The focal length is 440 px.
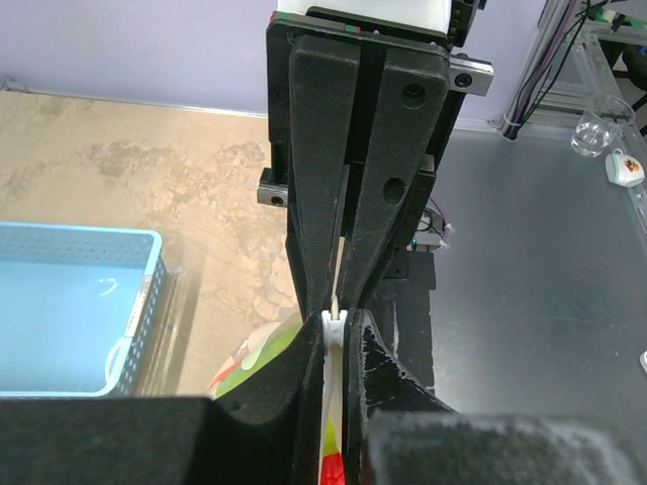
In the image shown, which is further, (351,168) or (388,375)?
(351,168)

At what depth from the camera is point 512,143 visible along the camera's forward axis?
32.34 inches

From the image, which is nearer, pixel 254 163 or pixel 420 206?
pixel 420 206

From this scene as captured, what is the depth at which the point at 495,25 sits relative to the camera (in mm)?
699

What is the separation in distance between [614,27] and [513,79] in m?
0.58

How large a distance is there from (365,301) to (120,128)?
770 mm

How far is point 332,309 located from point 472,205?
2.067 feet

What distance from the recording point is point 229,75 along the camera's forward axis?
83.9cm

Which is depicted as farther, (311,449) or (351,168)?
(351,168)

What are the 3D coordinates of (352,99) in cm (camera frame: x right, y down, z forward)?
(0.9, -4.6, 13.9)

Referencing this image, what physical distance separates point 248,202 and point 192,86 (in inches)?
12.26

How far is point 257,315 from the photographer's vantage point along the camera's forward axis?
601 mm

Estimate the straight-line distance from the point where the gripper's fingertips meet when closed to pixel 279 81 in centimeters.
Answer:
8.5

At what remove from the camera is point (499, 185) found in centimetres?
75.3

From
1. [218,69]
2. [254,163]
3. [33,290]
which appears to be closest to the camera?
[33,290]

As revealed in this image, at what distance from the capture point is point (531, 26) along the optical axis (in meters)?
0.69

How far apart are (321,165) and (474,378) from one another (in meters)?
0.49

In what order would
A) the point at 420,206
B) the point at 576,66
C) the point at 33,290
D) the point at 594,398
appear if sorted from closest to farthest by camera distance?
1. the point at 420,206
2. the point at 594,398
3. the point at 33,290
4. the point at 576,66

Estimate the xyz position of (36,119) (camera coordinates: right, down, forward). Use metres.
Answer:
(-0.499, -0.215, 0.809)

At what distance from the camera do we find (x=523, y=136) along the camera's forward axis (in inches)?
32.84

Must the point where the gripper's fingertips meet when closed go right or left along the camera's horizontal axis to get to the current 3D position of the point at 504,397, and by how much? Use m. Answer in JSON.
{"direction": "right", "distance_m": 0.227}

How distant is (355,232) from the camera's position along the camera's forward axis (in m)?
0.15

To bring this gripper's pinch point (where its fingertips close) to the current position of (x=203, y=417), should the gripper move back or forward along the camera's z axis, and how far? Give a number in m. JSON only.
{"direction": "back", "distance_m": 0.113}

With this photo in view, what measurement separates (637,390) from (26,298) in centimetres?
82.4

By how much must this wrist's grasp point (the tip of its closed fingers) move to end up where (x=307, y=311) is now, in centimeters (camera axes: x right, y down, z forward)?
(-1.2, -0.1, 0.8)

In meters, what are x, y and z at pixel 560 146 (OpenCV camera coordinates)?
(0.475, -0.194, 0.825)

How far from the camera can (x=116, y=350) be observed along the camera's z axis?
1.857ft
